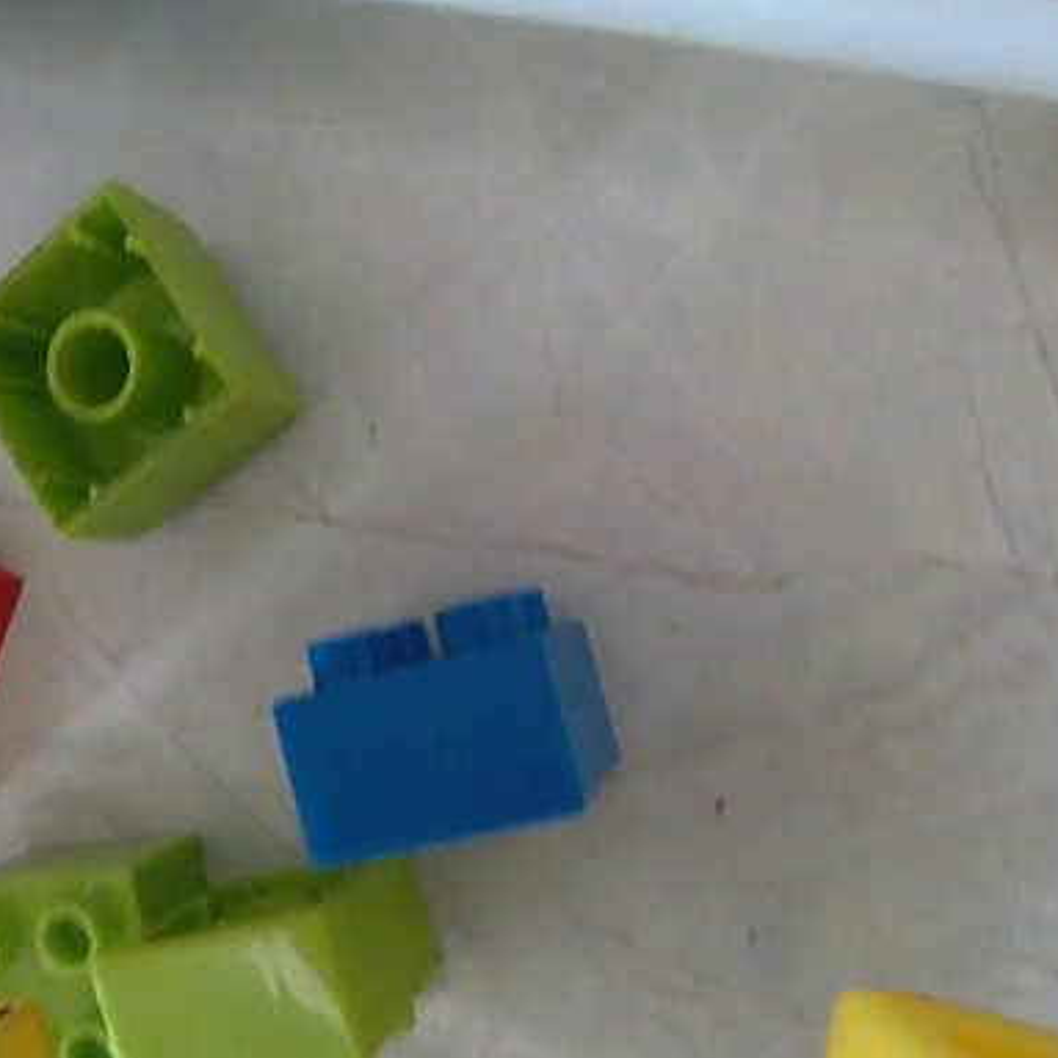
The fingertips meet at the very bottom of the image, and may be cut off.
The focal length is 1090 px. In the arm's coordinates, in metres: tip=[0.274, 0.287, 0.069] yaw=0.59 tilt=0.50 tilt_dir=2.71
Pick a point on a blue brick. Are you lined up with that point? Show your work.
Blue brick: pixel (443, 725)
Spot straight below the gripper: (542, 888)
Error right in the image ≈ -0.005 m
Error up in the image ≈ 0.025 m
Image right, in the arm's axes = (cos(yaw), sin(yaw)) = (cos(0.59), sin(0.59)) = (0.831, 0.556)
Image up, in the arm's axes = (-sin(yaw), cos(yaw)) = (-0.556, 0.831)
Move = error right × image right + error up × image up = -0.005 × (0.831, 0.556) + 0.025 × (-0.556, 0.831) = (-0.018, 0.018) m
New position = tip + move = (0.274, 0.287) + (-0.018, 0.018) = (0.256, 0.305) m
Length of the move = √((-0.018)² + 0.018²) = 0.025 m
Lined up (within 0.02 m)? 0.025 ≥ 0.02, so no
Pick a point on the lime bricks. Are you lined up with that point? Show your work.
Lime bricks: pixel (263, 976)
Spot straight below the gripper: (542, 888)
Error right in the image ≈ -0.027 m
Error up in the image ≈ -0.004 m
Image right, in the arm's axes = (cos(yaw), sin(yaw)) = (cos(0.59), sin(0.59)) = (0.831, 0.556)
Image up, in the arm's axes = (-sin(yaw), cos(yaw)) = (-0.556, 0.831)
Move = error right × image right + error up × image up = -0.027 × (0.831, 0.556) + (-0.004) × (-0.556, 0.831) = (-0.020, -0.018) m
New position = tip + move = (0.274, 0.287) + (-0.020, -0.018) = (0.254, 0.269) m
Length of the move = √((-0.020)² + (-0.018)²) = 0.027 m
Lined up (within 0.02 m)? 0.027 ≥ 0.02, so no
